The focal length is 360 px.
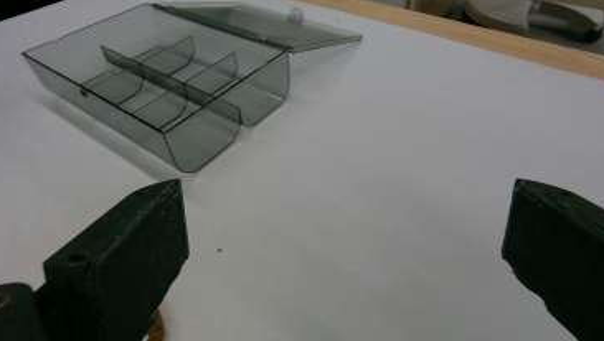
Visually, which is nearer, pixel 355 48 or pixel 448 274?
pixel 448 274

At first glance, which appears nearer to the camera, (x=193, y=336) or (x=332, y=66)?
(x=193, y=336)

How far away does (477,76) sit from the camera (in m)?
0.319

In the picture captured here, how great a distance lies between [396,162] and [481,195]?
2.28 inches

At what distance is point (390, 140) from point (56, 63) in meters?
0.291

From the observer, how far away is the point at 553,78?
312mm

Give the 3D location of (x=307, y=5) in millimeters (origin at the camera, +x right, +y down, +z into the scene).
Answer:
(8, -204, 442)

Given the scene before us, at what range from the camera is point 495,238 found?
0.202 m

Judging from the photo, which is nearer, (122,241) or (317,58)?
(122,241)

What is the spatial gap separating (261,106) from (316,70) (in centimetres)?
8.7

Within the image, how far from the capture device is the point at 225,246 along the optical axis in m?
0.209

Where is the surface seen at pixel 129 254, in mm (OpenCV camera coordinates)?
(-32, 16, 68)

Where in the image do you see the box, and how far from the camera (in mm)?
[162,79], 306 mm

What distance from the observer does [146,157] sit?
0.267 m

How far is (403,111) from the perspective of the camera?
28.9 centimetres

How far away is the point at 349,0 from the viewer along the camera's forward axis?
1.645ft

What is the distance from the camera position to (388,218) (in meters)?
0.216

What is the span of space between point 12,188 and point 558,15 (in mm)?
2012
